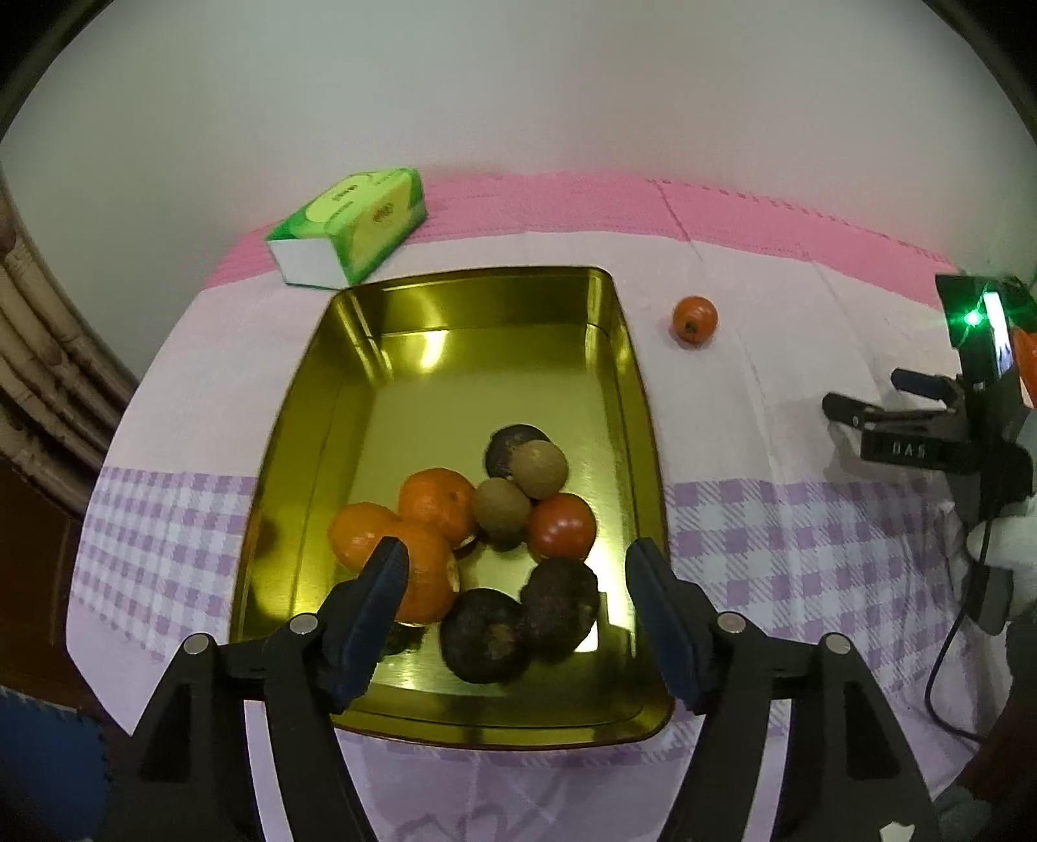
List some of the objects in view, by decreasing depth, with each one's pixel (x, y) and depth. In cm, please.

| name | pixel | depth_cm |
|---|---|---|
| green tissue pack | [337, 238] | 26.4 |
| gold metal tray | [397, 379] | 24.3 |
| red tomato | [695, 318] | 22.8 |
| red tomato | [562, 525] | 16.2 |

